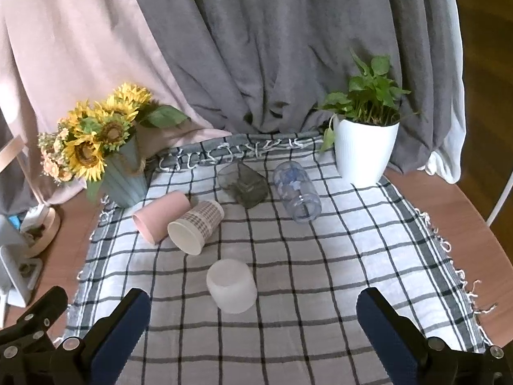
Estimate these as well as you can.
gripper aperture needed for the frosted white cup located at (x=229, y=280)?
about 6.2 centimetres
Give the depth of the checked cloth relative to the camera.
about 29.0 centimetres
